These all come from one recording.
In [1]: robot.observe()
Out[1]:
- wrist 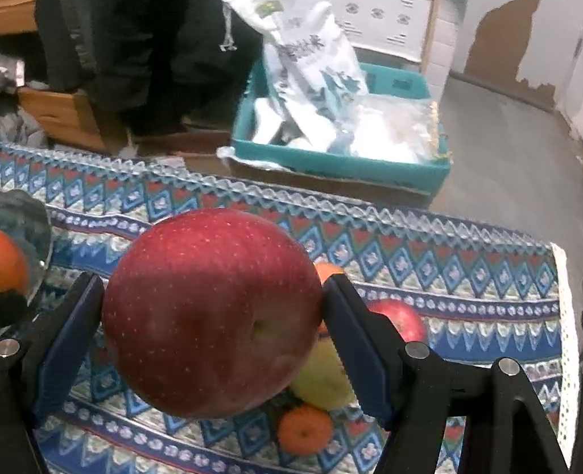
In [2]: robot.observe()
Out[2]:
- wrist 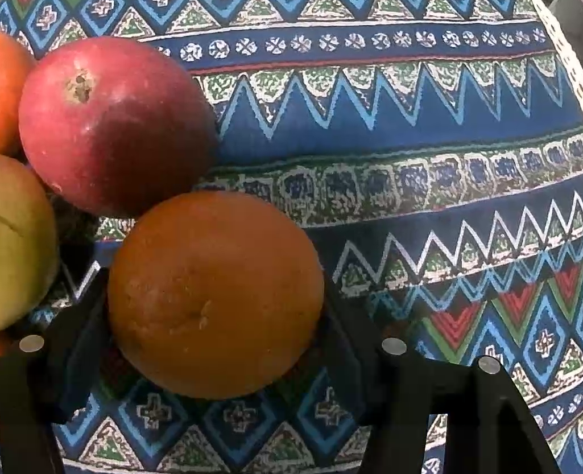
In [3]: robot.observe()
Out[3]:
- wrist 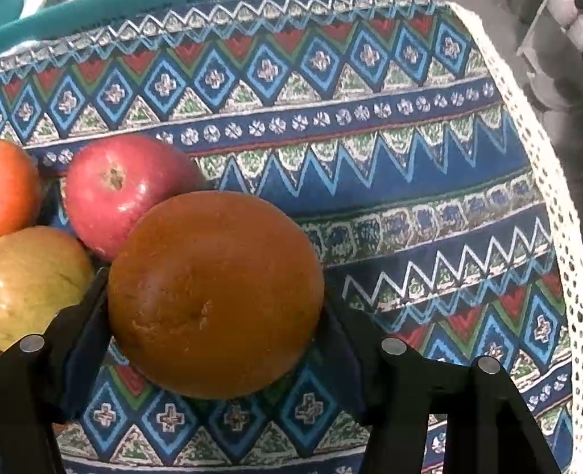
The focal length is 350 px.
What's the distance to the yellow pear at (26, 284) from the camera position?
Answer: 4.2 inches
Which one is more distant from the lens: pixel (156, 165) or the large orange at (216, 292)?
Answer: Pixel (156, 165)
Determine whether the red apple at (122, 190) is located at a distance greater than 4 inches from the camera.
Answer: Yes
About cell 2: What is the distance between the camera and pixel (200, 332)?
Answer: 3.2 inches
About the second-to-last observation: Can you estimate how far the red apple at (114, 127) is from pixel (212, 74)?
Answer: 3.0 inches
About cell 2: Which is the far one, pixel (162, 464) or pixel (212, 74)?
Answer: Pixel (212, 74)
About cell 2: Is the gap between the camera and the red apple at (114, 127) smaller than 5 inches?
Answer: Yes
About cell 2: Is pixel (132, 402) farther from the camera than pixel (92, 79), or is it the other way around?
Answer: Pixel (132, 402)
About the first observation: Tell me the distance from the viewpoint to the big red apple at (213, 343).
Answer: 3.5 inches
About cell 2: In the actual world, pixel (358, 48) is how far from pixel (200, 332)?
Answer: 6.0 inches
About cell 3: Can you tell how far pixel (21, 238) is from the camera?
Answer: 4.6 inches
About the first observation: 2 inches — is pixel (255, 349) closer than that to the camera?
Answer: No
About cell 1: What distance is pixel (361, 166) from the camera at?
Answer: 20.2 inches
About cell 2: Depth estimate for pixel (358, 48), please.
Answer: 6.2 inches
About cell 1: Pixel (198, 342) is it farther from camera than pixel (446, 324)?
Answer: No
